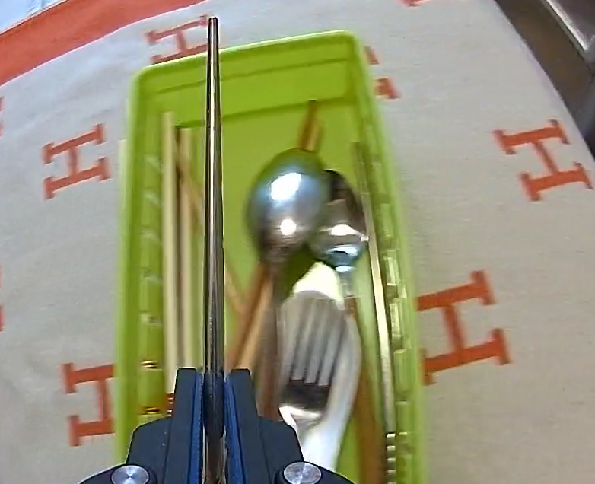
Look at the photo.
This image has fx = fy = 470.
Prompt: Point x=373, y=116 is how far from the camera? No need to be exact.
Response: 8 inches

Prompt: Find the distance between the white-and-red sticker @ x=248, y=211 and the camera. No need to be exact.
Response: Can't see any white-and-red sticker

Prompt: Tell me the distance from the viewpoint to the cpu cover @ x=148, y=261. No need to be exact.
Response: Cpu cover not found

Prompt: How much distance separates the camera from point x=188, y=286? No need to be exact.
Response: 9 inches

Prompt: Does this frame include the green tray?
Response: Yes

